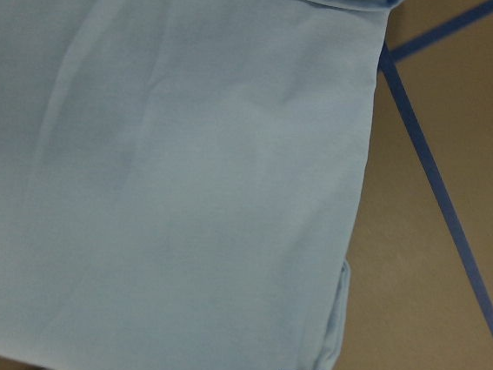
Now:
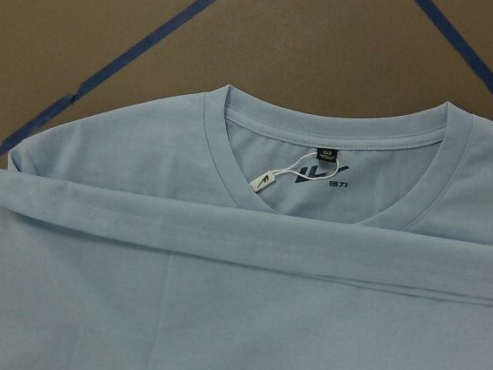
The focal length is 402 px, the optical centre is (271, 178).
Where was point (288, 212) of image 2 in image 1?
out of view
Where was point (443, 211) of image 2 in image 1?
out of view
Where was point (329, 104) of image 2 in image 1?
out of view
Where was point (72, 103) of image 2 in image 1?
out of view
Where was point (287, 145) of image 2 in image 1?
out of view
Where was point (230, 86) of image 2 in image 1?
out of view
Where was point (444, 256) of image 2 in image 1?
out of view
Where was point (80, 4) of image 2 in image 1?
out of view
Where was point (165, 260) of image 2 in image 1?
out of view
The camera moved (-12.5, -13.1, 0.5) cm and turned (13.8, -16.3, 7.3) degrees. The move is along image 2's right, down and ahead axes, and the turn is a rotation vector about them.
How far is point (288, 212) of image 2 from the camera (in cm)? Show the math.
Match in image 1: out of view, so can't triangulate
Depth ~ 29.8 cm
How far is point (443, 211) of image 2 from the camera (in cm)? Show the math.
Match in image 1: out of view, so can't triangulate
Depth ~ 28.7 cm
